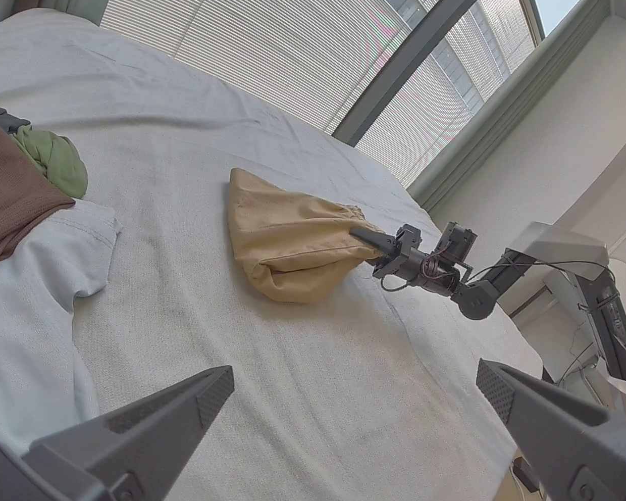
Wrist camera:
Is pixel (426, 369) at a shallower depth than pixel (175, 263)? No
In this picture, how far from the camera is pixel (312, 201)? 0.477 meters
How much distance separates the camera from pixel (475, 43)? 1.139 meters
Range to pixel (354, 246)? 0.395 meters
